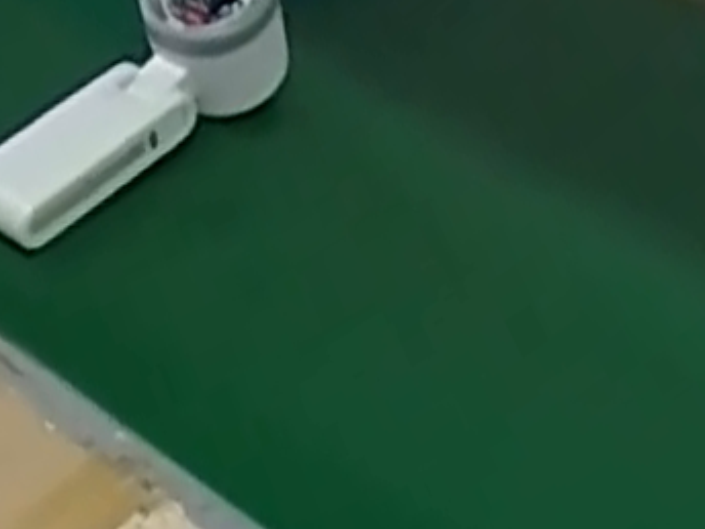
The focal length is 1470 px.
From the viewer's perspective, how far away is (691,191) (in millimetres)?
848

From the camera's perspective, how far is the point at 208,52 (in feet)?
2.107

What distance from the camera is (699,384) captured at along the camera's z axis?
86.2 cm

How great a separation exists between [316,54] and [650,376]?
42.5 cm

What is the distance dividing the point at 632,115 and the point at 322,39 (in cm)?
36.0

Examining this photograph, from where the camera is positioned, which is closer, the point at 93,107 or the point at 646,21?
the point at 93,107

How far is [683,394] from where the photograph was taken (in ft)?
2.817

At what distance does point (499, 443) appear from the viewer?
34.18 inches

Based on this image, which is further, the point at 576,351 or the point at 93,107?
the point at 576,351

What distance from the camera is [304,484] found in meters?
0.850

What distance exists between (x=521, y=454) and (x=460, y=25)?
0.300 m

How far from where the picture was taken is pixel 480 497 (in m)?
0.884

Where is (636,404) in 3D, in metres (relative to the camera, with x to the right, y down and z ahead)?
(0.160, 0.080, 0.858)

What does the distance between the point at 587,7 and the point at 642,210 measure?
0.389 ft

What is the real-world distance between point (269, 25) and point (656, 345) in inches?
13.19

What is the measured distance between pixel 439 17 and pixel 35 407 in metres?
0.631

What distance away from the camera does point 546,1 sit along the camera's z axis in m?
0.906

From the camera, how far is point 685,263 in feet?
2.829

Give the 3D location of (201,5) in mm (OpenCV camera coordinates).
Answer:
(-68, -116, 663)

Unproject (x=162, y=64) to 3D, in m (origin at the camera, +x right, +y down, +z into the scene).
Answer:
(-0.083, -0.087, 0.643)
